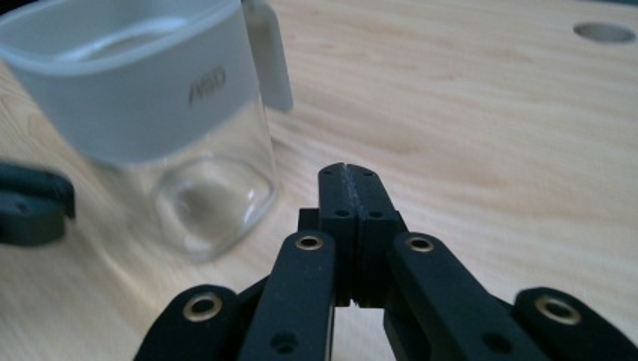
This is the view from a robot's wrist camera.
| point column 482, row 148 distance from viewpoint | 9 inches |
| viewer distance to point column 625, row 109 | 9 inches |
| point column 318, row 256/point column 562, row 124 farther from lens | point column 562, row 124 |
| 3D distance between point column 625, row 109 and point column 277, row 215 | 10 inches |
| point column 277, row 215 range from camera | 7 inches |
| point column 560, row 81 distance from lens | 11 inches |
| range point column 546, row 104 to point column 482, row 148 | 3 inches |
